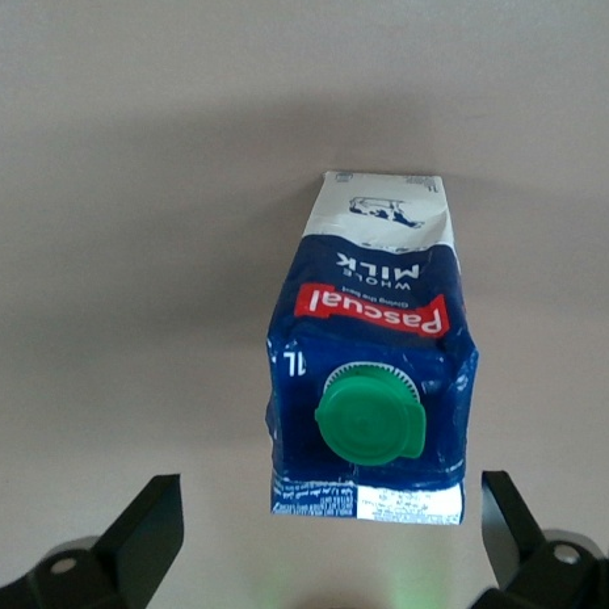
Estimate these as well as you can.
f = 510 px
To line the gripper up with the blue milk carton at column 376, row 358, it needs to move 0.014m to the right.
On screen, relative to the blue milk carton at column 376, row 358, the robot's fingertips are lower.
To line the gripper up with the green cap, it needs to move 0.012m to the right.
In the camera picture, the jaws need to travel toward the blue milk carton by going up.
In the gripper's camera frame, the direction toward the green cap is up.
